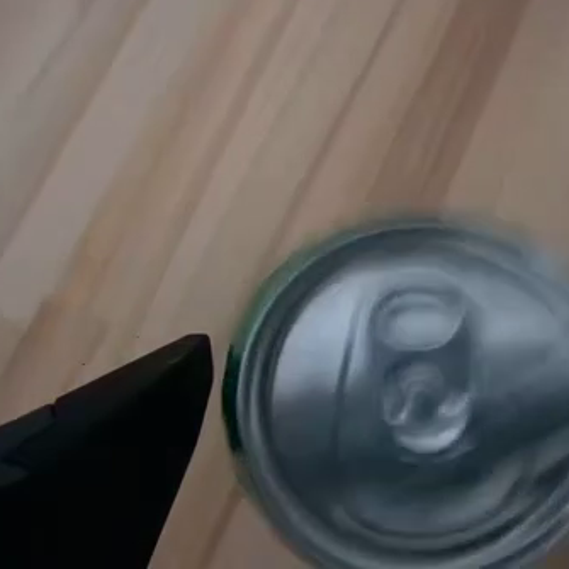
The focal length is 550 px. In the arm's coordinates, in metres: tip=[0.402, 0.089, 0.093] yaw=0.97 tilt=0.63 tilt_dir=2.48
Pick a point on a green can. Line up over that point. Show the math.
Green can: pixel (425, 383)
Where the gripper would land: (411, 364)
Offset right in the image ≈ -0.002 m
Offset up in the image ≈ -0.005 m
Image right, in the arm's axes = (cos(yaw), sin(yaw)) = (cos(0.97), sin(0.97)) = (0.565, 0.825)
Image up, in the arm's axes = (-sin(yaw), cos(yaw)) = (-0.825, 0.565)
Move = offset right · image right + offset up · image up = -0.002 · (0.565, 0.825) + (-0.005) · (-0.825, 0.565) = (0.003, -0.004) m
New position = tip + move = (0.402, 0.089) + (0.003, -0.004) = (0.405, 0.085) m
Distance to move = √(0.003² + (-0.004)²) = 0.005 m
Lined up to begin with (within 0.02 m)? 0.005 < 0.02, so yes
